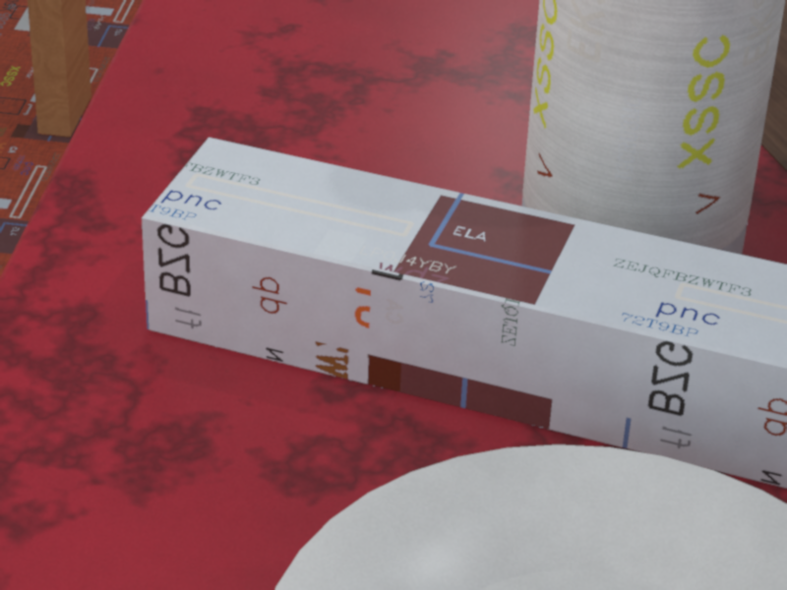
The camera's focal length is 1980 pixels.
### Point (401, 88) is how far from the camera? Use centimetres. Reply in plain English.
Around 66.5 cm.

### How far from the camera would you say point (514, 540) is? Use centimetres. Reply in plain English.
47.6 cm from the camera.

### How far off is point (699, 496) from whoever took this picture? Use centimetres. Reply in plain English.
Point (699, 496) sits about 48.3 cm away.

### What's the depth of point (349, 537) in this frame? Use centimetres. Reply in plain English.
Point (349, 537) sits about 46.6 cm away.

